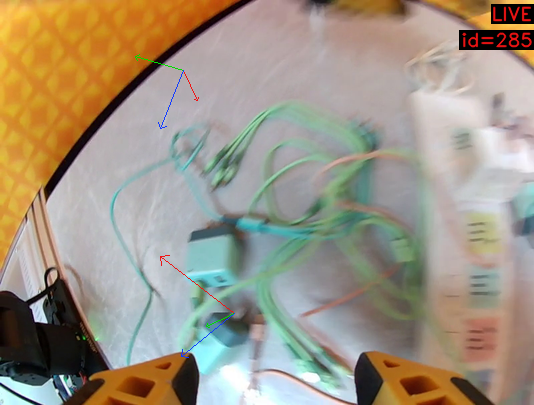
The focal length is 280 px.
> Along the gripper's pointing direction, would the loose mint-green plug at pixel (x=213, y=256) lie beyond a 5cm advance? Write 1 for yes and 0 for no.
1
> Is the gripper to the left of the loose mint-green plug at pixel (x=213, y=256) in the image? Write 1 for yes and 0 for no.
0
